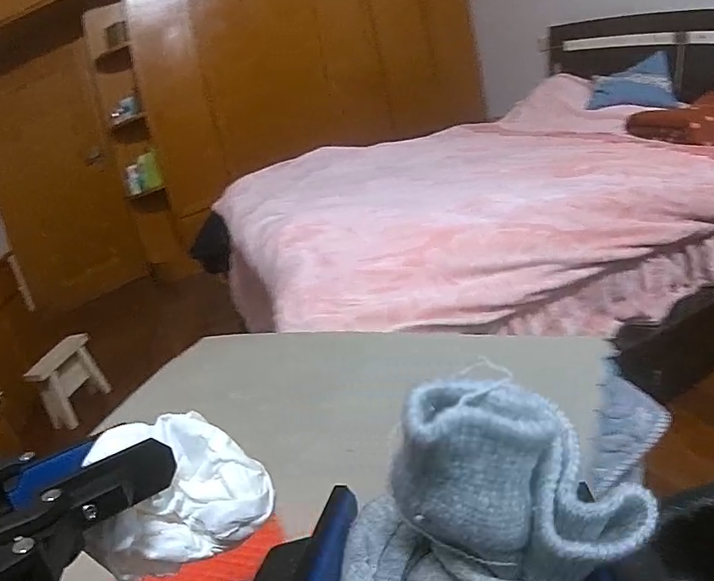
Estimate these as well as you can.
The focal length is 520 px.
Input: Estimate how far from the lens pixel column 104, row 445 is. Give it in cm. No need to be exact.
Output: around 16 cm
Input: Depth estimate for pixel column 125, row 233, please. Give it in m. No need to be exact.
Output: around 3.50 m
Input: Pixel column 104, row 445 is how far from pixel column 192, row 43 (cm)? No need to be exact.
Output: around 329 cm
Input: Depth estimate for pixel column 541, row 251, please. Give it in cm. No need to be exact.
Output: around 85 cm
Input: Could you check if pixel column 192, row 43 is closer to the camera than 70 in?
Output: nope
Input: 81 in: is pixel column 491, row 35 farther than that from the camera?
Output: yep
